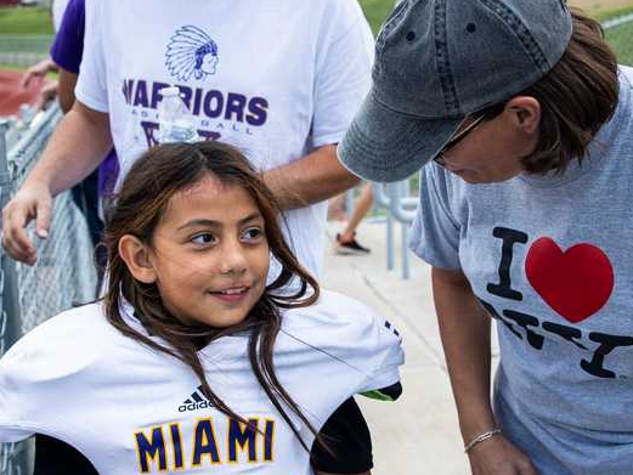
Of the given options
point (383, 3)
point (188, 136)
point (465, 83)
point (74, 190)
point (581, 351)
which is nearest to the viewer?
point (465, 83)

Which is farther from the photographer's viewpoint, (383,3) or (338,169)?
(383,3)

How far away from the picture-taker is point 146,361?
1.69m

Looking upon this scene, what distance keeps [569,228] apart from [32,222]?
1356 mm

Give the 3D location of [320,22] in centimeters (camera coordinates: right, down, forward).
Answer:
(1, -52, 243)

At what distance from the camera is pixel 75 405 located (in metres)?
1.66

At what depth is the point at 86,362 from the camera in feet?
5.43

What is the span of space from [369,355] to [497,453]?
37cm

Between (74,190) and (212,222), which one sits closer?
(212,222)

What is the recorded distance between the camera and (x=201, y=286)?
1716 mm

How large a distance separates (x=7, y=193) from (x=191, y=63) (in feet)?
2.31

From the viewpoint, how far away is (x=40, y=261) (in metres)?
3.56

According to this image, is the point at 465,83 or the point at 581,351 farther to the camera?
the point at 581,351

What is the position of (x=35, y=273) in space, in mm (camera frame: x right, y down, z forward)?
(-996, 130, 3537)

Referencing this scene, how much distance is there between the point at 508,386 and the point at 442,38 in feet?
2.81

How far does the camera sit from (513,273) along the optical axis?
1748 millimetres

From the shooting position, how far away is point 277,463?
1.71 metres

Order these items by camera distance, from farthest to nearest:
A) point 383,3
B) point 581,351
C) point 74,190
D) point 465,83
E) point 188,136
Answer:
point 383,3 → point 74,190 → point 188,136 → point 581,351 → point 465,83

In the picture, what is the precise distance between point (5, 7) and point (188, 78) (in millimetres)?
65403

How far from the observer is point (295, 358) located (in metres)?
1.74

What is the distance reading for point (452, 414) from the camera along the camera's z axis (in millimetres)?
4640

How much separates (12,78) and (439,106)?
41380 mm

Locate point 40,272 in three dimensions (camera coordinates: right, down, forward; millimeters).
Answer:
(-1029, 132, 3720)
